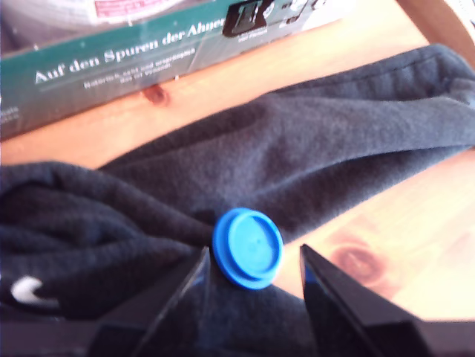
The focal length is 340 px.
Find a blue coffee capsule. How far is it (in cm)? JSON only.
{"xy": [248, 248], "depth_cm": 13.9}
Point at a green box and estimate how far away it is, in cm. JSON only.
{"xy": [111, 71], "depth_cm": 15.1}
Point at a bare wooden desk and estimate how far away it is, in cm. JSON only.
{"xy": [371, 245], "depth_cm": 18.4}
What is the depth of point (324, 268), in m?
0.107
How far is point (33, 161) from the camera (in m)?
0.157
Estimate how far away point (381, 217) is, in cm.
19.1
